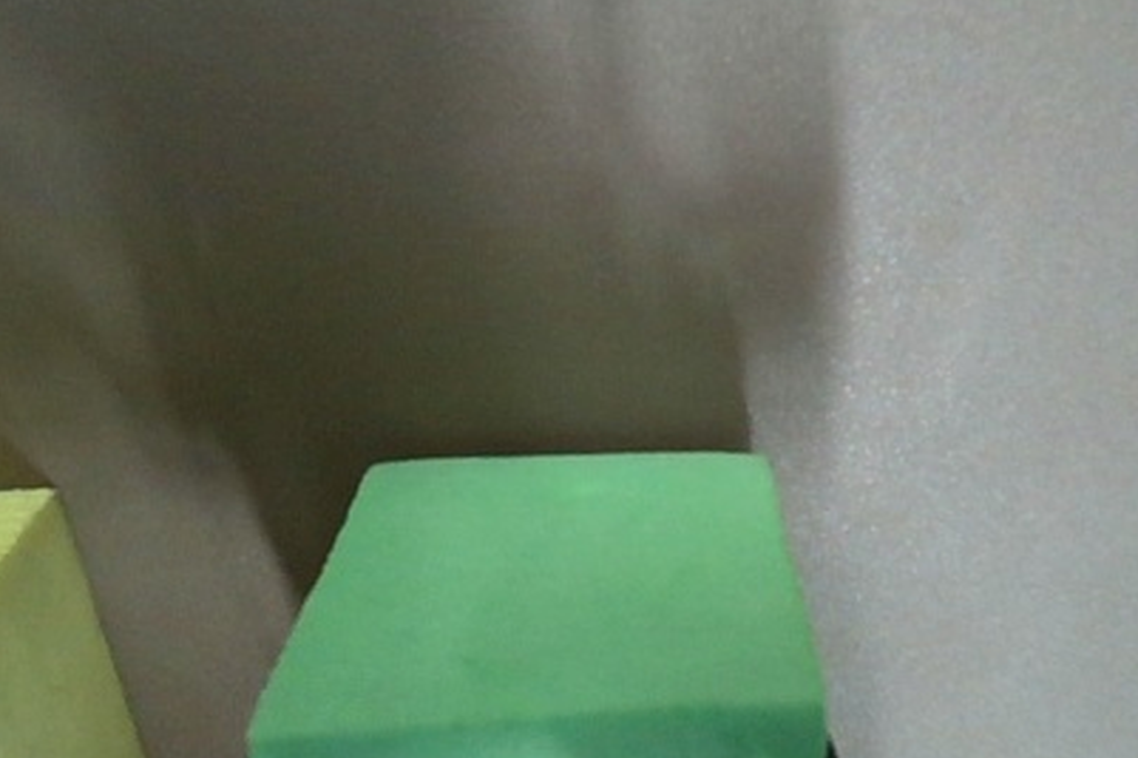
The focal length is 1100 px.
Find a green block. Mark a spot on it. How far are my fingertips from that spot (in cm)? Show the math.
Where the fingertips would meet: pixel (561, 757), depth: about 16.4 cm
Green block: pixel (537, 733), depth: about 11.0 cm
Ahead = object depth - fingertip depth = 11.0 - 16.4 = -5.4 cm
Right of the fingertips: about 0.1 cm
Down from the fingertips: about -2.3 cm
Straight-line distance = sqrt(ahead^2 + right^2 + down^2) = sqrt((-5.4)^2 + 0.1^2 + (-2.3)^2) = 5.9 cm
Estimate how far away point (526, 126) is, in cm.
14.7
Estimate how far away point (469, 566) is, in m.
0.14
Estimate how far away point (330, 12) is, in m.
0.14
